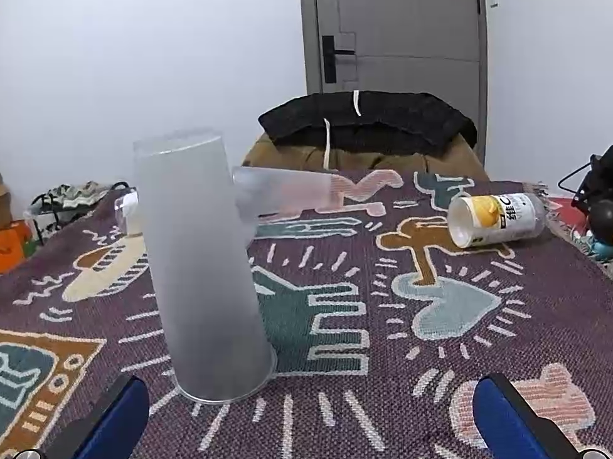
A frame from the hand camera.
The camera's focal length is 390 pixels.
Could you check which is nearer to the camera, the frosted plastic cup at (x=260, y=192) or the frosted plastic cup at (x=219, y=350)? The frosted plastic cup at (x=219, y=350).
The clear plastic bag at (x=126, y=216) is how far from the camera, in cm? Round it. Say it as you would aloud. Fifty-five centimetres.
